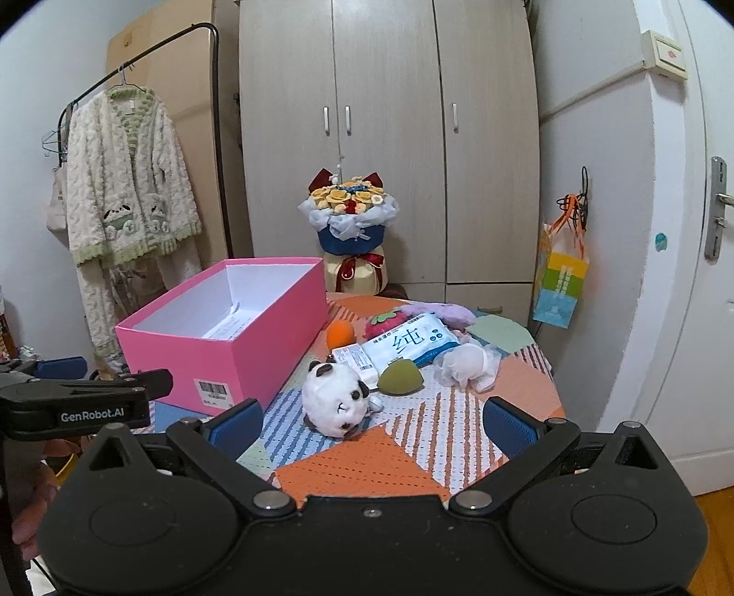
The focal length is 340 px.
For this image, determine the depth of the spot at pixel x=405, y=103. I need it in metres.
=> 0.945 metres
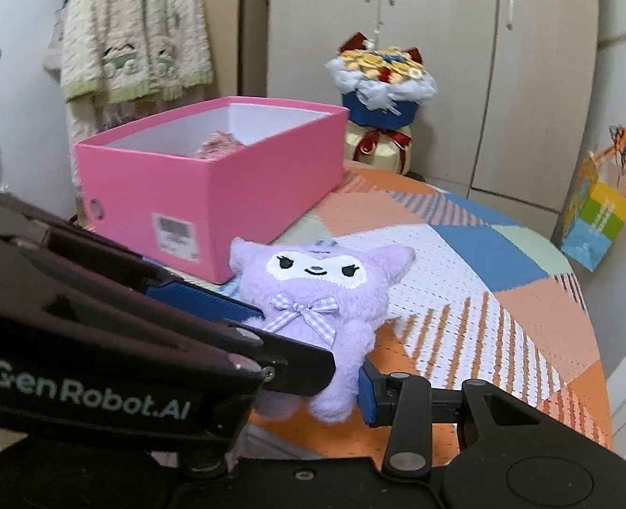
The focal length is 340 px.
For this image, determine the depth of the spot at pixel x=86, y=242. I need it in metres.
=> 0.110 metres
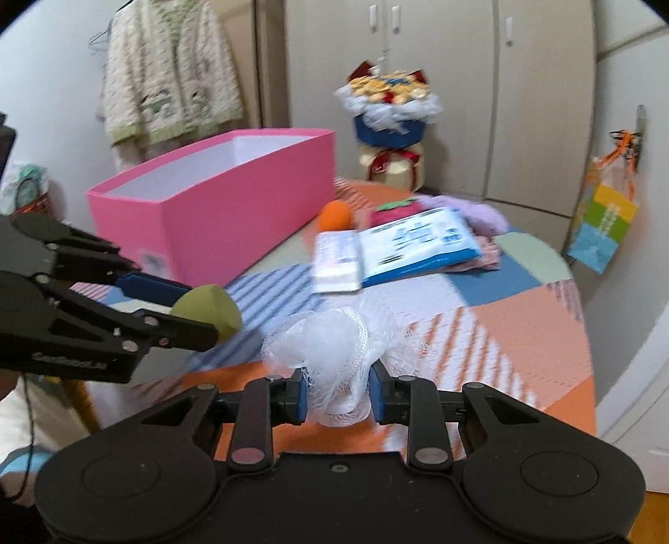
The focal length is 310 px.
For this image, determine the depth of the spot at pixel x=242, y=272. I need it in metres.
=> 0.314 metres
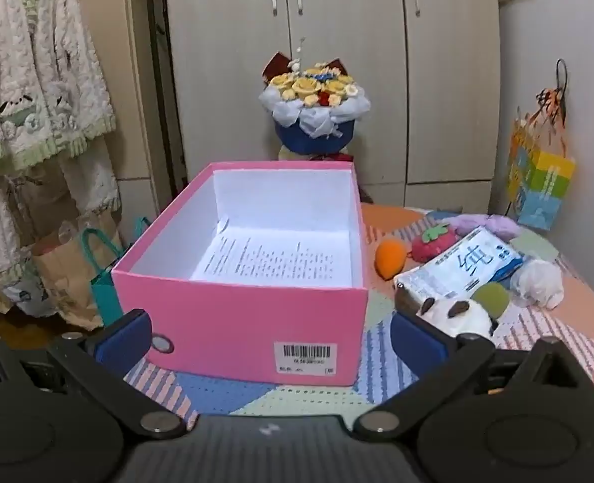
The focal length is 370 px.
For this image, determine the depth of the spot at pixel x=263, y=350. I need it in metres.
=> 0.288 metres
